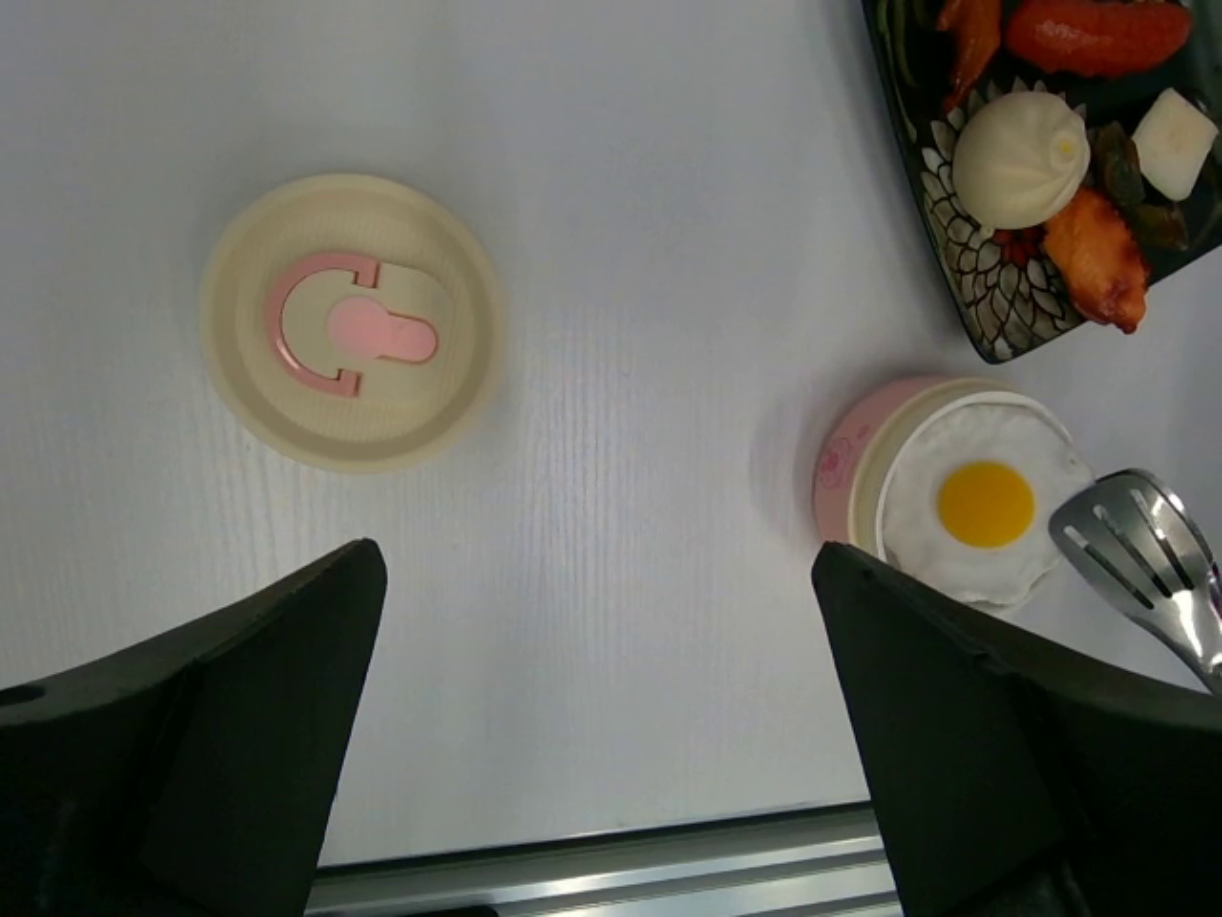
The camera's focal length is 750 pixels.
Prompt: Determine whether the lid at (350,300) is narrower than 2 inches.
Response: No.

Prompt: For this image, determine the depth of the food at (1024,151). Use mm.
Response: 316 millimeters.

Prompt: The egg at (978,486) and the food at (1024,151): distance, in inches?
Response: 5.7 inches.

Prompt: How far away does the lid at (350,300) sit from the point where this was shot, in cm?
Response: 28.6 centimeters.

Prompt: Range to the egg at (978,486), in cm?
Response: 33.1 centimeters.

